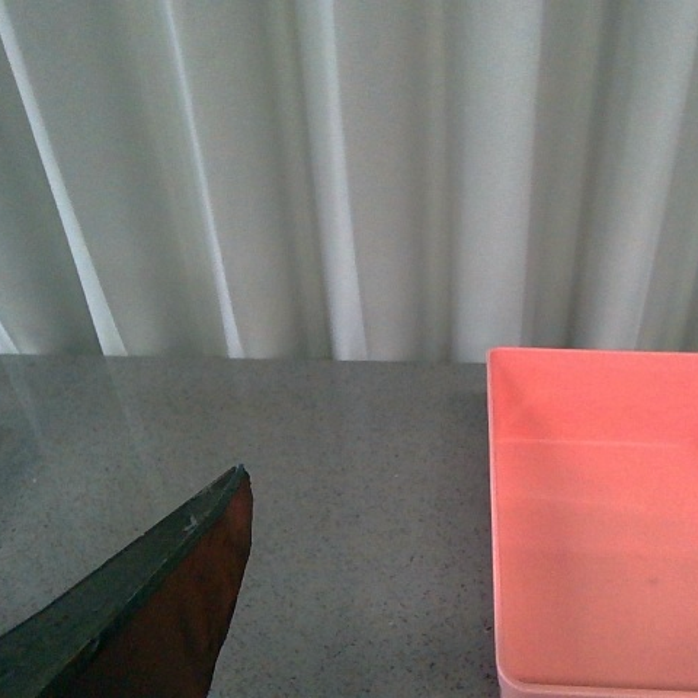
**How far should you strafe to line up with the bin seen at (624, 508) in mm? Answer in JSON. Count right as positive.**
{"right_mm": 154}

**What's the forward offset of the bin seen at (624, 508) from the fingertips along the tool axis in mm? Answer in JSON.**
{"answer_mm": 289}

